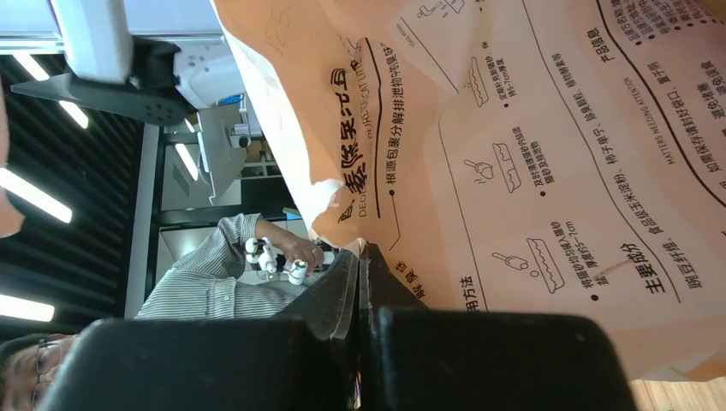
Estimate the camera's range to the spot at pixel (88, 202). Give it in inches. 134 in
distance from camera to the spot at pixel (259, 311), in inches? 33 in
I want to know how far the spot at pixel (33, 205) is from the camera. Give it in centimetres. 285 cm
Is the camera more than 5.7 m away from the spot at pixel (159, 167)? no
